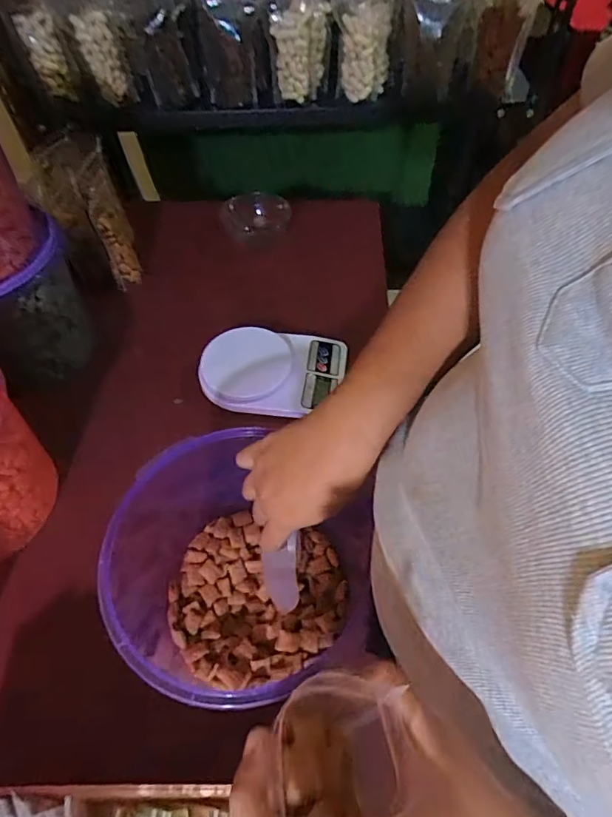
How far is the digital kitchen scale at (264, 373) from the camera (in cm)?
66.6
